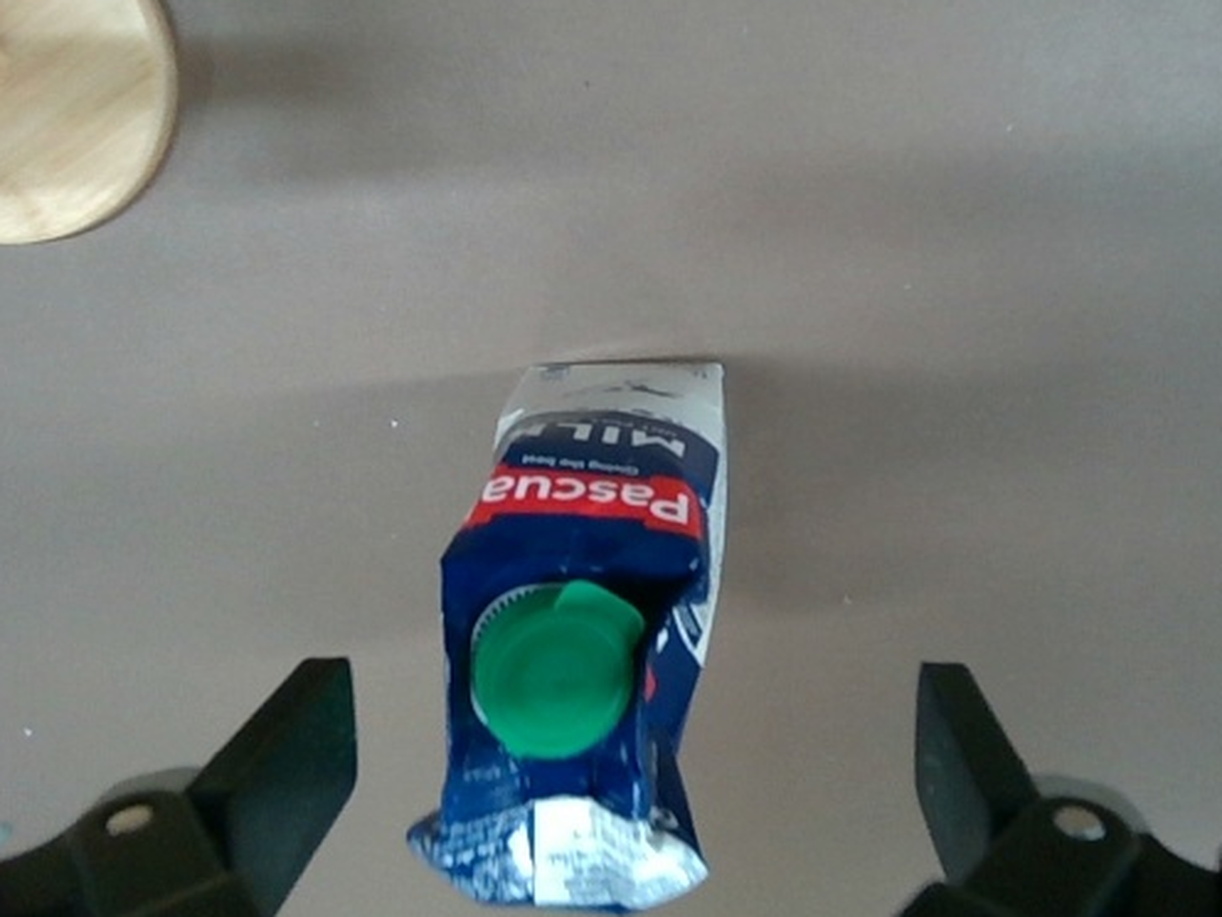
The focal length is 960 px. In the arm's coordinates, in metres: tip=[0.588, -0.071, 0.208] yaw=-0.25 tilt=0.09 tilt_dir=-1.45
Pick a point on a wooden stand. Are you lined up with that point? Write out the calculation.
Wooden stand: pixel (38, 65)
Going straight down, the gripper lands at: (638, 655)
Offset right in the picture ≈ -0.211 m
Offset up in the picture ≈ 0.137 m
Picture right, in the arm's axes = (cos(yaw), sin(yaw)) = (cos(-0.25), sin(-0.25)) = (0.969, -0.247)
Picture up, in the arm's axes = (-sin(yaw), cos(yaw)) = (0.247, 0.969)
Move = offset right × picture right + offset up × picture up = -0.211 × (0.969, -0.247) + 0.137 × (0.247, 0.969) = (-0.171, 0.185) m
New position = tip + move = (0.588, -0.071) + (-0.171, 0.185) = (0.417, 0.114) m
Distance to move = √((-0.171)² + 0.185²) = 0.252 m
Lined up (within 0.02 m)? 0.252 ≥ 0.02, so no
